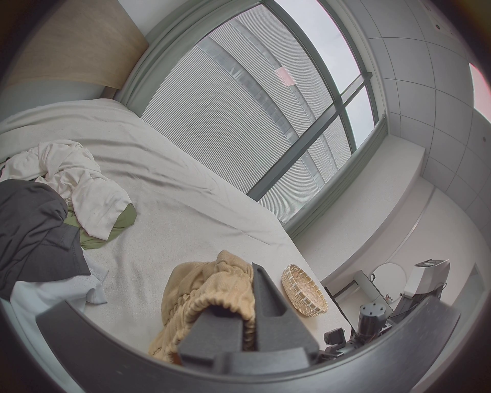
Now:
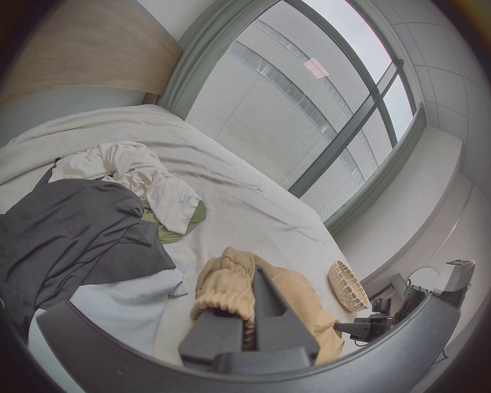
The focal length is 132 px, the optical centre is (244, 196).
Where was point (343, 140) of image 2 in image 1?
[303, 144]
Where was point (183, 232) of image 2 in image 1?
[105, 237]
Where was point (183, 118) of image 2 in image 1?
[139, 115]
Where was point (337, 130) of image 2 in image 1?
[299, 136]
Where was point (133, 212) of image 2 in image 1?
[54, 215]
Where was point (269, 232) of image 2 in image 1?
[212, 238]
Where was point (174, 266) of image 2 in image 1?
[89, 273]
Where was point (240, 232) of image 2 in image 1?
[174, 238]
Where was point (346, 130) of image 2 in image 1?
[307, 135]
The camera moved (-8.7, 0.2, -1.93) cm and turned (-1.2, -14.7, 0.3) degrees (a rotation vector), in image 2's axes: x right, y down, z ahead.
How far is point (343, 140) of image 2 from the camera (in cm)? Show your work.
Match in image 1: (303, 144)
Lens distortion: too large to triangulate
Depth by eye ≈ 112.8 cm
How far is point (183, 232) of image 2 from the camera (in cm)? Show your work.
Match in image 1: (105, 237)
Lens distortion: too large to triangulate
Depth by eye ≈ 25.5 cm
